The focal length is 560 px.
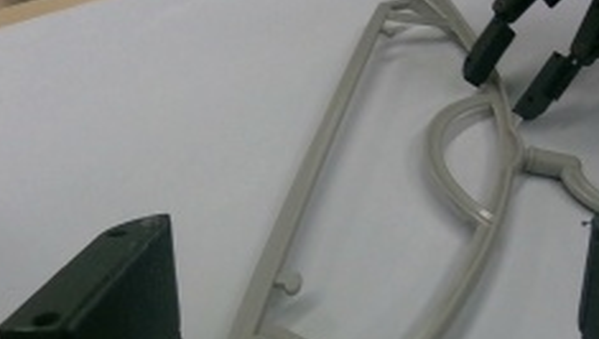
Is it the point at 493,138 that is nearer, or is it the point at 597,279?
the point at 597,279

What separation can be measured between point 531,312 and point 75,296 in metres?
0.199

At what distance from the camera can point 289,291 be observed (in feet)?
0.762

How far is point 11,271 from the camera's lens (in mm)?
245

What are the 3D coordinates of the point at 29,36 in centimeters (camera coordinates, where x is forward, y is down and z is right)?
(43.1, -9.7, -19.9)

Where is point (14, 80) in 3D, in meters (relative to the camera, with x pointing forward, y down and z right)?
(0.379, -0.058, -0.186)

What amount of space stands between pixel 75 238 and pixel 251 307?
9.4 cm

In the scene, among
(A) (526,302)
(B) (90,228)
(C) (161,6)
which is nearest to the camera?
(A) (526,302)

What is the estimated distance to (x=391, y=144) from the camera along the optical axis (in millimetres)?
317

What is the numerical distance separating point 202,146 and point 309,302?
12.6 centimetres

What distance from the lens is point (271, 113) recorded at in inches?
13.56

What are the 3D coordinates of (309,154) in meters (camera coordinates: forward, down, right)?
(0.307, -0.008, 0.006)

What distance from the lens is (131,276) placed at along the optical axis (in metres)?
0.081

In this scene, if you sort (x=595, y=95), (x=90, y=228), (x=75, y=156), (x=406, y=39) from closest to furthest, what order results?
(x=90, y=228) < (x=75, y=156) < (x=595, y=95) < (x=406, y=39)

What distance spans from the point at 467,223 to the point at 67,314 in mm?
225

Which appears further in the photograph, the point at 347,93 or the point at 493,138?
the point at 347,93

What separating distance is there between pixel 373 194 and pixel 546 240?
8.6 cm

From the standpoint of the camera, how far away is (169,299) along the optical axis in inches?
3.70

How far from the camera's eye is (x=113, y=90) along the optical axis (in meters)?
0.368

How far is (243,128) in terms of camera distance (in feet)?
1.087

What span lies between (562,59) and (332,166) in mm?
142

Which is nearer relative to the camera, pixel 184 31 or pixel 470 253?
pixel 470 253

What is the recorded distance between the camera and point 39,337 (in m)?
0.065
